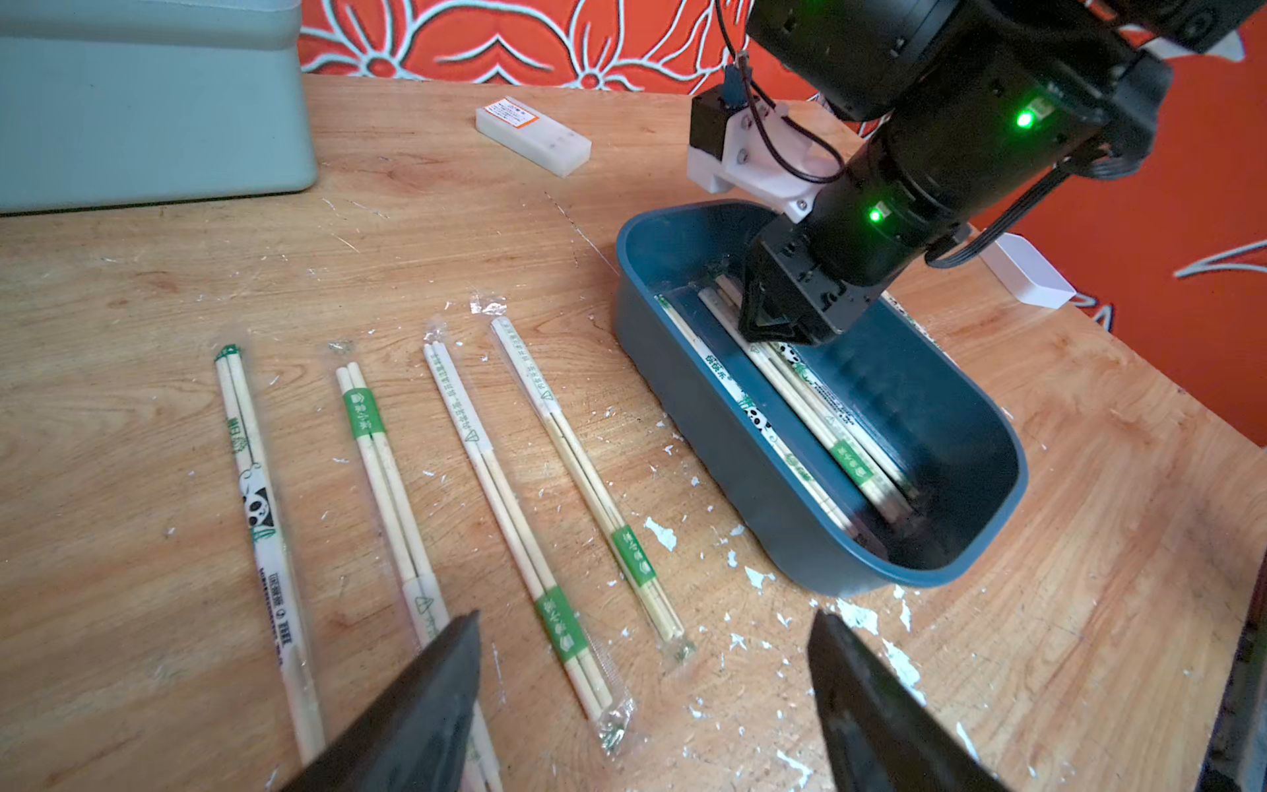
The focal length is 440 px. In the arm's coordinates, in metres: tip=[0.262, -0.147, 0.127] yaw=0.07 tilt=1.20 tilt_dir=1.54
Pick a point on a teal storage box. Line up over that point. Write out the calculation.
Teal storage box: pixel (152, 94)
Spot straight below the gripper: (571, 708)
Offset right in the picture ~ -0.249 m
Offset up in the picture ~ 0.229 m
Picture right, in the arm's axes = (cos(yaw), sin(yaw)) = (cos(0.07), sin(0.07)) = (0.998, 0.070)
Picture up, in the arm's axes = (-sin(yaw), cos(yaw)) = (-0.070, 0.998)
Move = offset right * picture right + offset up * picture up = -0.249 * (0.998, 0.070) + 0.229 * (-0.070, 0.998) = (-0.265, 0.211) m
New position = tip + move = (0.262, -0.147) + (-0.265, 0.211) = (-0.003, 0.064) m
Length of the move = sqrt((-0.265)**2 + 0.211**2) = 0.339 m
Already lined up (within 0.02 m)? 0.339 >= 0.02, so no
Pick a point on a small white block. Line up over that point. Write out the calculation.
Small white block: pixel (525, 130)
Spot straight below the gripper: (571, 708)
Offset right in the picture ~ -0.085 m
Offset up in the picture ~ 0.399 m
Picture right, in the arm's axes = (cos(yaw), sin(yaw)) = (cos(0.07), sin(0.07)) = (0.998, 0.070)
Picture up, in the arm's axes = (-sin(yaw), cos(yaw)) = (-0.070, 0.998)
Move = offset right * picture right + offset up * picture up = -0.085 * (0.998, 0.070) + 0.399 * (-0.070, 0.998) = (-0.113, 0.392) m
New position = tip + move = (0.262, -0.147) + (-0.113, 0.392) = (0.149, 0.245) m
Length of the move = sqrt((-0.113)**2 + 0.392**2) = 0.408 m
Already lined up (within 0.02 m)? 0.408 >= 0.02, so no
